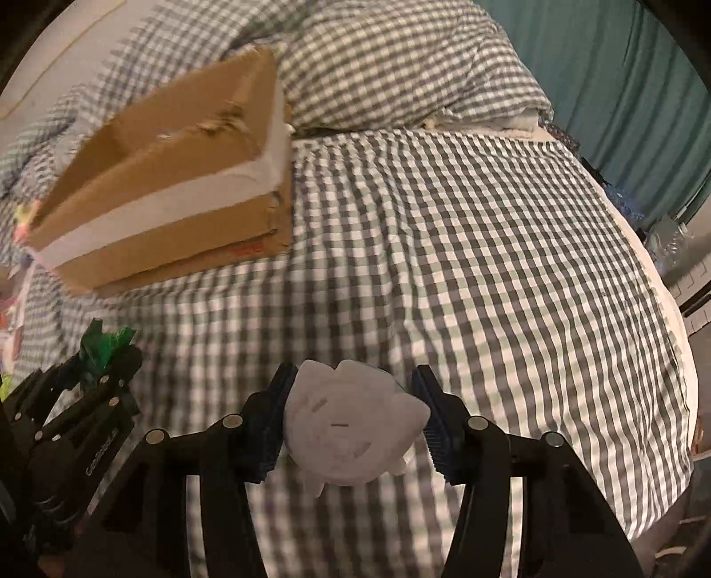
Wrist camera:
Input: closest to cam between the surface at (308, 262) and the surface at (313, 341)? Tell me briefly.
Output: The surface at (313, 341), by the look of it.
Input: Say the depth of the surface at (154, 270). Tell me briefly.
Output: Maybe 203 mm.
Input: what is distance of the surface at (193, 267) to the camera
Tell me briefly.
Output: 220 mm, roughly.
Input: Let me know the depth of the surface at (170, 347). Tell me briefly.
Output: Around 183 mm.
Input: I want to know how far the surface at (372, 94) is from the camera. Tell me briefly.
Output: 277 mm or so.
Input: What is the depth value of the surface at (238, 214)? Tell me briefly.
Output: 182 mm from the camera.
